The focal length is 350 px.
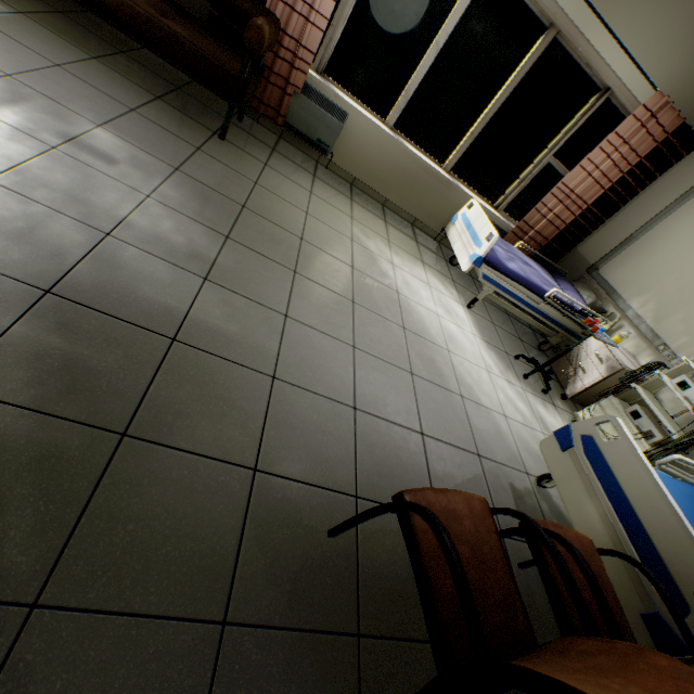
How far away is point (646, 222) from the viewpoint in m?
4.31

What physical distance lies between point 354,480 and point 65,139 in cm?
255

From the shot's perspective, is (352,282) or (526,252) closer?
(352,282)

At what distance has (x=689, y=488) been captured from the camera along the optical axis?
2457 millimetres

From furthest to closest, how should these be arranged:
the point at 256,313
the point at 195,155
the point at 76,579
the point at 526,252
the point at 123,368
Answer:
the point at 526,252
the point at 195,155
the point at 256,313
the point at 123,368
the point at 76,579

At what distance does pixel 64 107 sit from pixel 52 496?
2486mm

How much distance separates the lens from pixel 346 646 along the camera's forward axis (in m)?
1.22

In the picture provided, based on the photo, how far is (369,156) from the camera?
425 centimetres

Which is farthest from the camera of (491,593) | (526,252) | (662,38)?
(526,252)

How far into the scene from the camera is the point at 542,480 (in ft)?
8.07

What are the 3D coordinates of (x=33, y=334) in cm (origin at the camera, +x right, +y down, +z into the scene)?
(-117, -5, 129)

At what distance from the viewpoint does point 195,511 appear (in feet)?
4.01

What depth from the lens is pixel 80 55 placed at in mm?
2742

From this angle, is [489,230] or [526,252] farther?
[526,252]

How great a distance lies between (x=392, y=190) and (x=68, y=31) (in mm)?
3381

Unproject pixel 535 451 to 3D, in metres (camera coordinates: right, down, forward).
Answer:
(1.52, 0.84, 2.80)

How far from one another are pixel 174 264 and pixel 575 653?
2255 mm

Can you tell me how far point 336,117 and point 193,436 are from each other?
3883mm

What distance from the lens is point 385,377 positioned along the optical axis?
2.31 m

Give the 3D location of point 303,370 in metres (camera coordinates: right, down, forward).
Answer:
(-0.25, 0.13, 1.94)

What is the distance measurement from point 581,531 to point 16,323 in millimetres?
2724

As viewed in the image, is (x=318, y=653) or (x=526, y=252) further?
(x=526, y=252)

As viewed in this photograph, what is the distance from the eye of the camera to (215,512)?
1256 mm
